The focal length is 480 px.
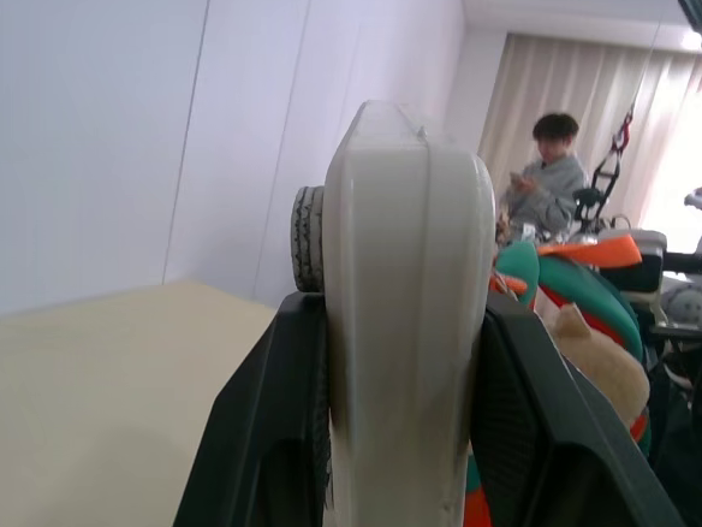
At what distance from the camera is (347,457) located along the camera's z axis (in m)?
0.085

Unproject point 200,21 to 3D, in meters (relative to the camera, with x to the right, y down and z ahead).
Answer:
(-0.249, -0.401, 0.784)

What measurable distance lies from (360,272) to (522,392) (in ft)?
0.093

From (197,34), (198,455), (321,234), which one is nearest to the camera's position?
(198,455)

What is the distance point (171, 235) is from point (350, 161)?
850 mm

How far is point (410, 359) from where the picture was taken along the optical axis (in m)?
0.076

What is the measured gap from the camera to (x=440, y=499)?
88 millimetres

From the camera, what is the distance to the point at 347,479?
87 mm

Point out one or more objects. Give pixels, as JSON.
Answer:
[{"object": "seated person", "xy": [551, 177]}]

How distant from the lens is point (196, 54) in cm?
79.7

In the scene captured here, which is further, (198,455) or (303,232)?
(303,232)

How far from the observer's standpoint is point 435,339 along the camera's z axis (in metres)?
0.074

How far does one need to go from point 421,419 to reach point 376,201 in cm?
3.7

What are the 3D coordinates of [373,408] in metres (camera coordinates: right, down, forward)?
(0.004, 0.024, 0.079)

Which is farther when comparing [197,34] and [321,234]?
[197,34]

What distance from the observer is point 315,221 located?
0.087 m

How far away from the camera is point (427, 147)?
0.074 m
